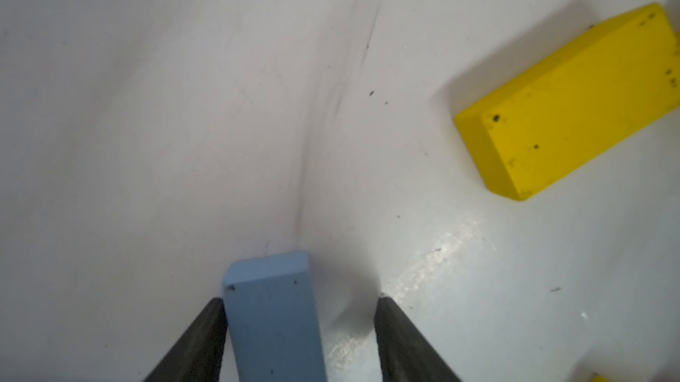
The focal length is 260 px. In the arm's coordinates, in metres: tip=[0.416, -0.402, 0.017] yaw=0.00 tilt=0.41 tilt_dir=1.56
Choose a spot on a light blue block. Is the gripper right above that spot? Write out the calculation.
Light blue block: at (267, 289)
Going straight down, the gripper lands at: (302, 313)
Gap right in the image: about -0.011 m
Gap up in the image: about 0.016 m
Image right, in the arm's axes = (cos(yaw), sin(yaw)) = (cos(0.00), sin(0.00)) = (1.000, 0.000)
Image up, in the arm's axes = (-sin(yaw), cos(yaw)) = (0.000, 1.000)
Move = gap right * image right + gap up * image up = -0.011 * (1.000, 0.000) + 0.016 * (0.000, 1.000) = (-0.011, 0.016) m
Goal = tip + move = (0.416, -0.402) + (-0.011, 0.016) = (0.405, -0.386) m
Length of the move = sqrt((-0.011)^2 + 0.016^2) = 0.019 m
Lined up (within 0.02 m)? 0.019 < 0.02, so yes
